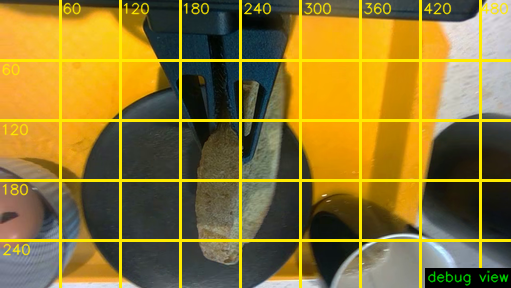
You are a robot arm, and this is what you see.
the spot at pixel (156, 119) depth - 0.22 meters.
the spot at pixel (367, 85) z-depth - 0.24 meters.
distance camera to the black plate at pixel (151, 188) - 0.23 meters.
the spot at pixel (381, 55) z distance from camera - 0.24 meters.
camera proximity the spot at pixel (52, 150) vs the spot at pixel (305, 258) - The spot at pixel (52, 150).
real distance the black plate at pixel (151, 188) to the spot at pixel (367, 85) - 0.22 meters.
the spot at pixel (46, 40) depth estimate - 0.21 meters.
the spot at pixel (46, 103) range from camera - 0.22 meters.
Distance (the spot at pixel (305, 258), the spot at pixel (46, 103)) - 0.29 meters.
